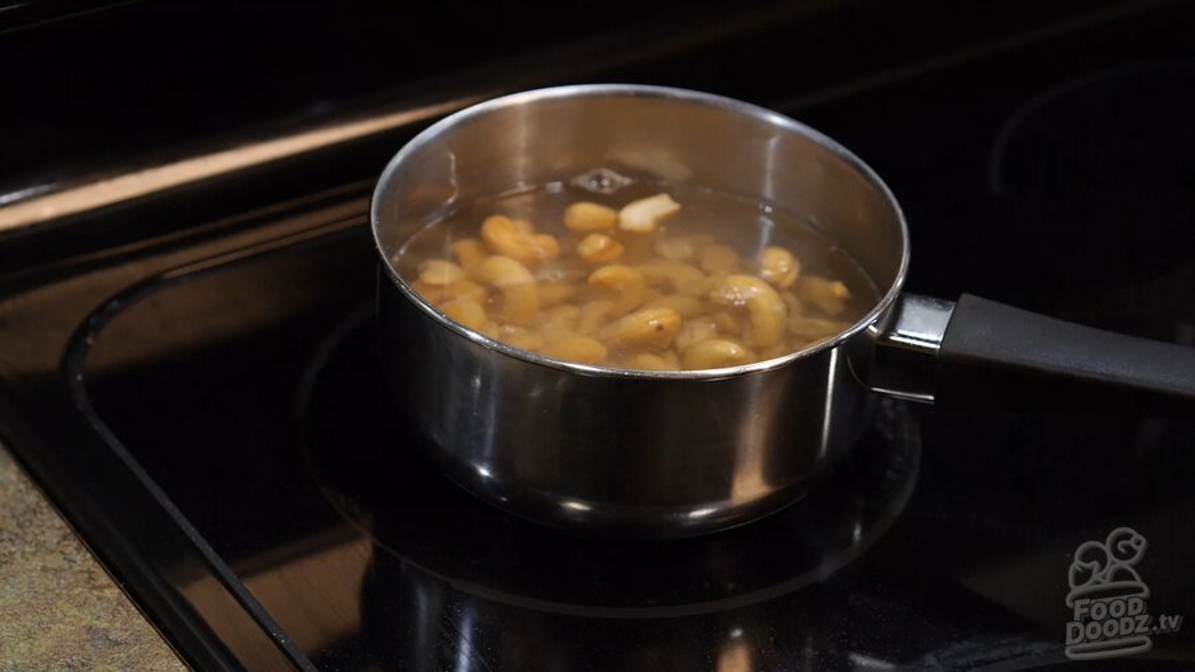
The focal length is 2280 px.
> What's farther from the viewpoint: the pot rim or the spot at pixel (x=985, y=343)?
The farther one is the pot rim.
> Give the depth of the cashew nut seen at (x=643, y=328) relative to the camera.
The depth is 68.5 cm.
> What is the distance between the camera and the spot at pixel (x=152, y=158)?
About 76.8 cm.
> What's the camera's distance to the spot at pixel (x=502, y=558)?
About 66.0 cm from the camera.
